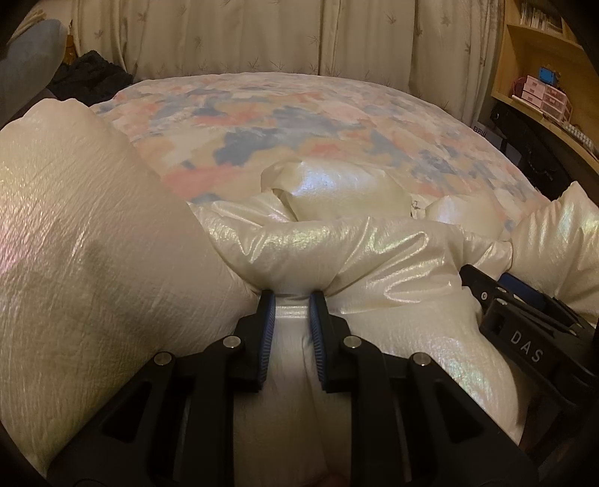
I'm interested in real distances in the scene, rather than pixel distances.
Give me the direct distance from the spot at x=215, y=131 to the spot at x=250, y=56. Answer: 1060 millimetres
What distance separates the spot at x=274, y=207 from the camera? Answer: 152 millimetres
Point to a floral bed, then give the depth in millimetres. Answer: x=300, y=123, 375 millimetres
